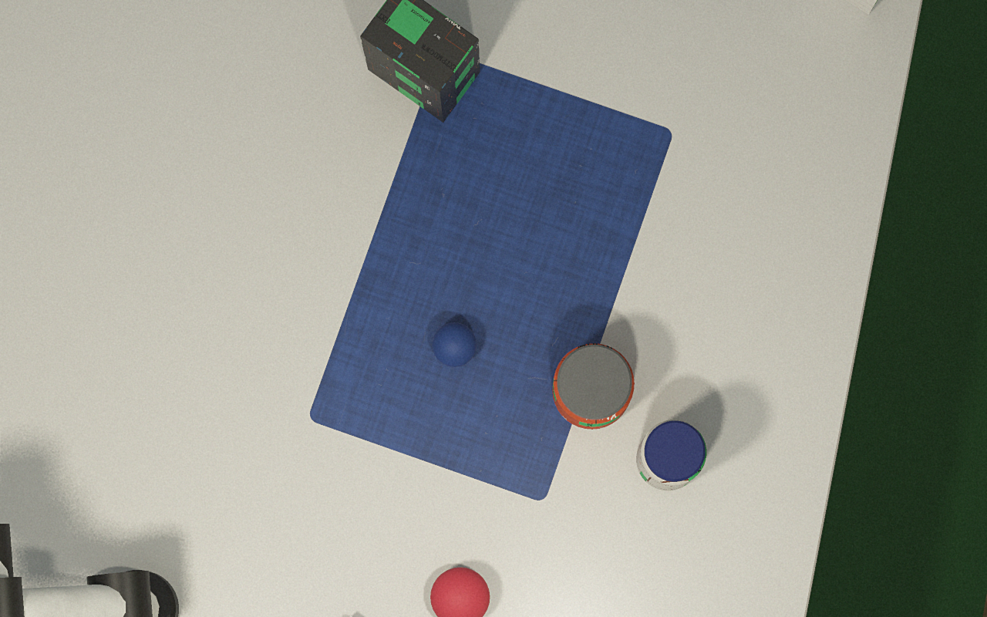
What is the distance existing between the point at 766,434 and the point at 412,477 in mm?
342

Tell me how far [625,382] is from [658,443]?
0.242 ft

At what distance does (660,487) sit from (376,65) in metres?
0.485

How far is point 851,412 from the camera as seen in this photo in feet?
11.293

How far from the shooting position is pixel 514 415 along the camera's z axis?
2.792m

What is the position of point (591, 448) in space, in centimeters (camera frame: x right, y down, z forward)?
(9.5, 13.5, 278.9)

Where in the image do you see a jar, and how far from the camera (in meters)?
(671, 455), 2.659 meters

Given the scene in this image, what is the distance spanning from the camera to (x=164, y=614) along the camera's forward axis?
2.737 m

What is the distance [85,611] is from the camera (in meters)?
2.553

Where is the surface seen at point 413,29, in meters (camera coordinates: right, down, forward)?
(-0.074, -0.257, 2.674)

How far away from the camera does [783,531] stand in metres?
2.779

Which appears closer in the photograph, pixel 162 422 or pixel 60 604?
pixel 60 604

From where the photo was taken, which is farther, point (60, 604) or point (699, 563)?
point (699, 563)

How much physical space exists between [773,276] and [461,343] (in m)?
0.313

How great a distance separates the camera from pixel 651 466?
2659 millimetres

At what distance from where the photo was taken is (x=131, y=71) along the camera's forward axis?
111.53 inches

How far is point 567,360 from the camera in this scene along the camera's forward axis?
270.2cm
